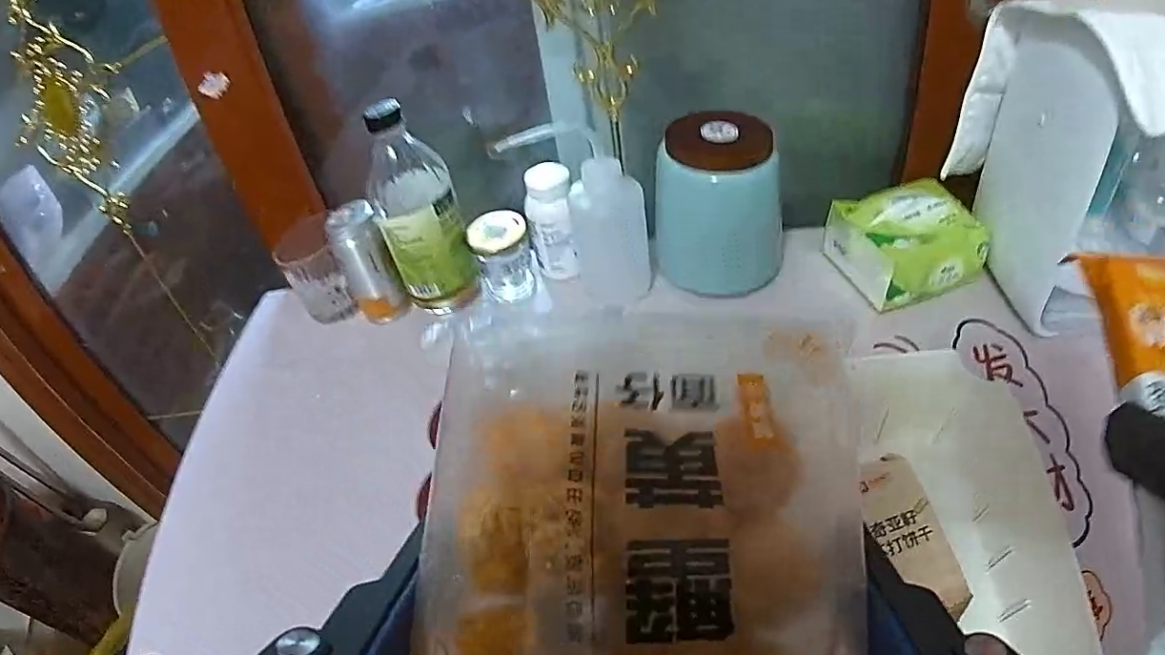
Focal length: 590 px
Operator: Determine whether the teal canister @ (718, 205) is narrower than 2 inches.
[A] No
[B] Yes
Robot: A
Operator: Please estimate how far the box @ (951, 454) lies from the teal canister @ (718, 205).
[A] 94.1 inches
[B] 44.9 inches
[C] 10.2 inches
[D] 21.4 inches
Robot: C
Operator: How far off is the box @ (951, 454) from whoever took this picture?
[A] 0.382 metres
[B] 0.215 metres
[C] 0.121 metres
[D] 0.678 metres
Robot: A
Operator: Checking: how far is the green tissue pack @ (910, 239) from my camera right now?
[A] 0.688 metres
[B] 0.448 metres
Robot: B
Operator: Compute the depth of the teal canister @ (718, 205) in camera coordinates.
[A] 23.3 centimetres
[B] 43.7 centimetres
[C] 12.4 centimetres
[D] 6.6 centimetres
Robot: B
